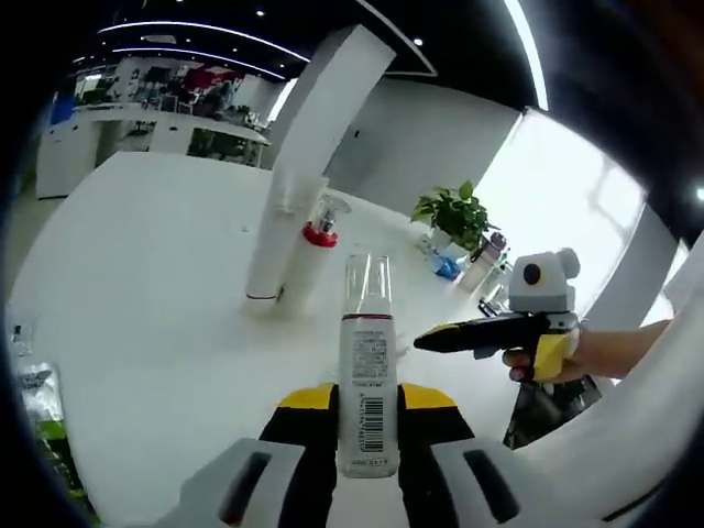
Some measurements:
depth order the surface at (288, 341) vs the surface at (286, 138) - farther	surface at (286, 138)
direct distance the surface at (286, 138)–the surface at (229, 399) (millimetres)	2629
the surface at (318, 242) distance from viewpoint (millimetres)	248
